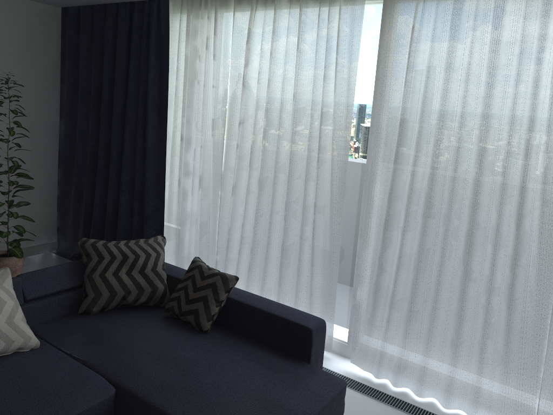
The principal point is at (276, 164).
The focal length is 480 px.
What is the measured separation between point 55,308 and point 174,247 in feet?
4.64

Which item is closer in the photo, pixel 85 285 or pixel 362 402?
pixel 362 402

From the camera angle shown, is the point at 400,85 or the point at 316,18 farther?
the point at 316,18

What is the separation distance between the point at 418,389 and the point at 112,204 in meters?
3.08

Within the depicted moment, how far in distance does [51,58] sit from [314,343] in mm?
3895

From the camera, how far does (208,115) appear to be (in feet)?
12.9

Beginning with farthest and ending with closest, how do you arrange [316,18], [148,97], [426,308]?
[148,97]
[316,18]
[426,308]

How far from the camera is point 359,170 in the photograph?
3.31 metres

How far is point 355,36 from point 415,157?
90cm

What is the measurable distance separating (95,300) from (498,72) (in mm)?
2767

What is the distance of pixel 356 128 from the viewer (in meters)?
3.31

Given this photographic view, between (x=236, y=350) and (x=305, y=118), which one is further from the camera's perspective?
(x=305, y=118)

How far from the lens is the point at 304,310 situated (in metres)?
3.52

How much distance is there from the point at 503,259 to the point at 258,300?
4.82 feet

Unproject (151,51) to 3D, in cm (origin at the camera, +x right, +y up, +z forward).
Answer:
(-108, 99, 414)

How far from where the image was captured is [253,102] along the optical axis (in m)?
3.70

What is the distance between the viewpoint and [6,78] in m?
4.06

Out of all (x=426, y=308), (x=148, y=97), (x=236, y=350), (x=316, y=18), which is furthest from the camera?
(x=148, y=97)

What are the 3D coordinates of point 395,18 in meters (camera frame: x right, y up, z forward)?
(0.74, 0.91, 2.96)

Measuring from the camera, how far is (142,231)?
4440mm

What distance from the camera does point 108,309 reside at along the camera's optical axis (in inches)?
124

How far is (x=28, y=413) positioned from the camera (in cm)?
209

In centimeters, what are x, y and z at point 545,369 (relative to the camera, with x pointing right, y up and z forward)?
(146, -111, 258)
